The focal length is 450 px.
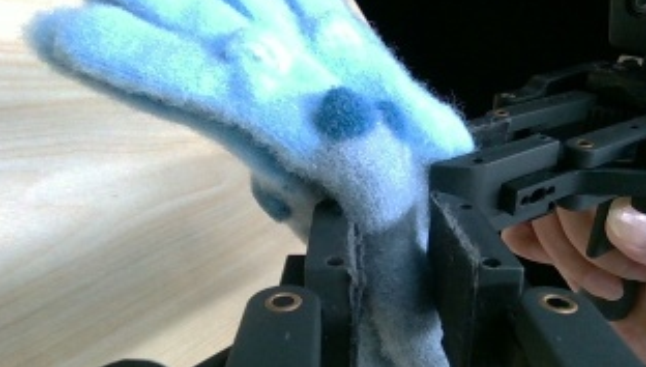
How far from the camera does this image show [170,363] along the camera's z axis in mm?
190

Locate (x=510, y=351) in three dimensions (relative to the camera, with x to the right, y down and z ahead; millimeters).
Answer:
(27, 24, 62)

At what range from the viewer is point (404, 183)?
3.57 inches

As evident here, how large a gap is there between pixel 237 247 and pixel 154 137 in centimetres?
7.1

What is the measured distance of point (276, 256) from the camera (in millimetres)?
262

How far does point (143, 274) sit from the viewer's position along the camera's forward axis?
20.1 cm

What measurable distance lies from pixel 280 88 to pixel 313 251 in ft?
0.108

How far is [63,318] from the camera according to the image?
17.2cm

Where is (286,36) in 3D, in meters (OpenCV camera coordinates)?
(-0.007, -0.029, 0.092)

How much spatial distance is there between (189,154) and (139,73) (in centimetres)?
17.6

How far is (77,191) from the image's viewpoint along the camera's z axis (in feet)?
0.652

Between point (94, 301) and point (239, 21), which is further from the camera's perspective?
point (94, 301)

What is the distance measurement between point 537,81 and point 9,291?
0.717ft

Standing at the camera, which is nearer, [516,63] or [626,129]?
[626,129]

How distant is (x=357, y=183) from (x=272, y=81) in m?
0.025

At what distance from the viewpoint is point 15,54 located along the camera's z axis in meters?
0.208

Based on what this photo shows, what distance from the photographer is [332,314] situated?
66mm

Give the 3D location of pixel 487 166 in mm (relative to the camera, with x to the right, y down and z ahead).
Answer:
(46, -5, 121)

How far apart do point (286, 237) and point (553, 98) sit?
0.166m

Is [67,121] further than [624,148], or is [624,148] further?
[67,121]

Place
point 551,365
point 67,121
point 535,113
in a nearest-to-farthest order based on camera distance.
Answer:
1. point 551,365
2. point 535,113
3. point 67,121

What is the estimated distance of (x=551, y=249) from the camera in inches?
7.43

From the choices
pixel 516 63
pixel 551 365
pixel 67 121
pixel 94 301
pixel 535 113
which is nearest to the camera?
pixel 551 365
